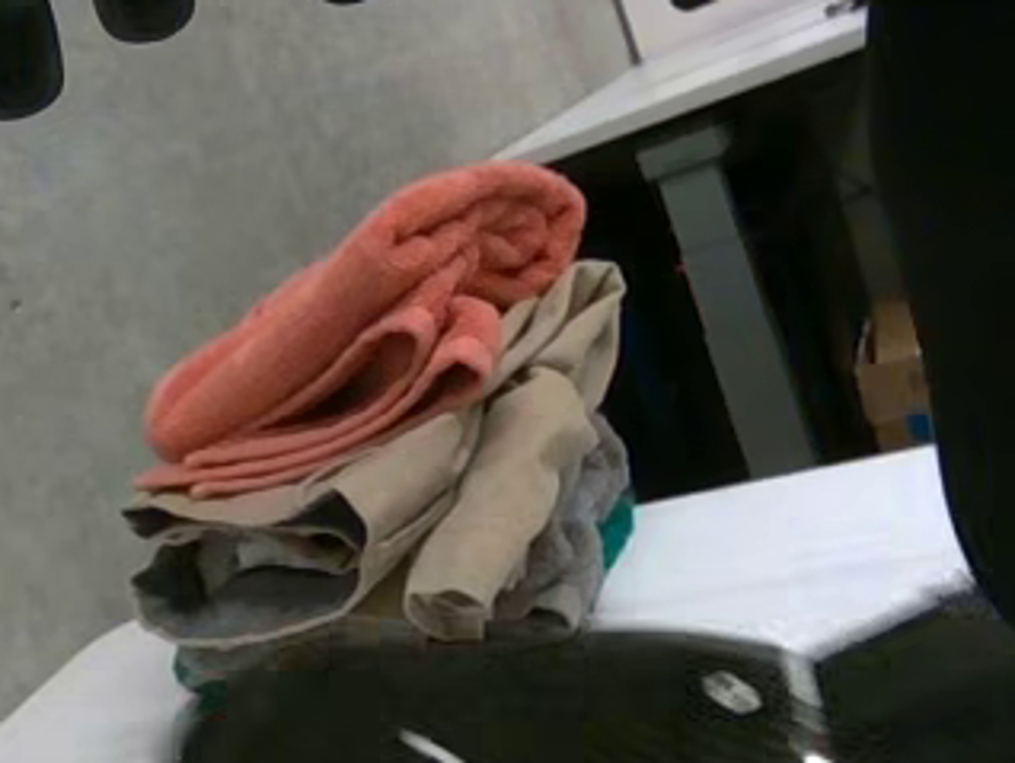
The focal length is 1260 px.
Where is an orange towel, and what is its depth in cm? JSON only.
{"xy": [375, 339], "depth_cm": 53.8}
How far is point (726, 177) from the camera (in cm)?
159.4
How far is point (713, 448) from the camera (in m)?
1.97
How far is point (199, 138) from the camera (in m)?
1.19
